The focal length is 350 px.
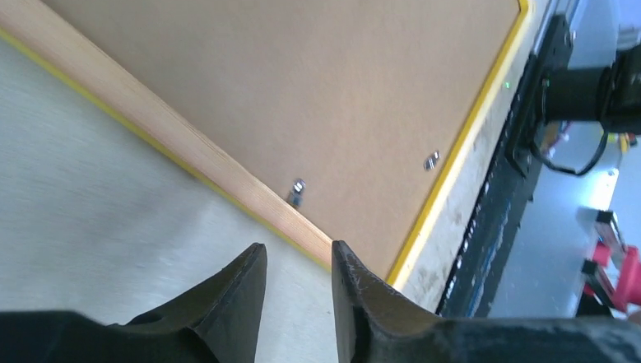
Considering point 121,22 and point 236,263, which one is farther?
point 121,22

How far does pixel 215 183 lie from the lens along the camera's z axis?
166 mm

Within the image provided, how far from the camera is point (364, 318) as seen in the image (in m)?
0.070

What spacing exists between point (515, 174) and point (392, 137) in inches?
9.64

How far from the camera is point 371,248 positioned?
26.4 centimetres

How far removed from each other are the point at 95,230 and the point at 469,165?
32.7cm

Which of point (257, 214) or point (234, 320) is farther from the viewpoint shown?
point (257, 214)

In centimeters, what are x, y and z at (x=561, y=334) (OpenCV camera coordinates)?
(2.2, 1.4, 3.2)

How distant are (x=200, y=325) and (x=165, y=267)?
0.394 feet

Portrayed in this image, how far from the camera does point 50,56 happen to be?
120 millimetres

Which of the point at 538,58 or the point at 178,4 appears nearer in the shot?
the point at 178,4

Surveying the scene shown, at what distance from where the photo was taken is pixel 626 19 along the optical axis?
0.617 metres

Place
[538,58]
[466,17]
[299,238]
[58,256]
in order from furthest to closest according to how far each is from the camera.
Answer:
[538,58], [466,17], [299,238], [58,256]

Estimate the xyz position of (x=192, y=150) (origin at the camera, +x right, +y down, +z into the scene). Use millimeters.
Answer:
(-57, -14, 156)

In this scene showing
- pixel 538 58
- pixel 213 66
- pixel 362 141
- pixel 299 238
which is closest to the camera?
pixel 213 66

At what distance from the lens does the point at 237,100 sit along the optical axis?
0.181 metres

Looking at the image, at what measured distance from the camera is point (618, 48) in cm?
64.8

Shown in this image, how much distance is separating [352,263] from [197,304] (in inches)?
1.98

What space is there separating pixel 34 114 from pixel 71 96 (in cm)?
1.4

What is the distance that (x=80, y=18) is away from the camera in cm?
13.4

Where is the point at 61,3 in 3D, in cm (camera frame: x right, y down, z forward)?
(-9.6, -6.6, 13.0)

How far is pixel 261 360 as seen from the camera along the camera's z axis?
0.218 metres

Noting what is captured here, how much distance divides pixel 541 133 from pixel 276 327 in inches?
15.65
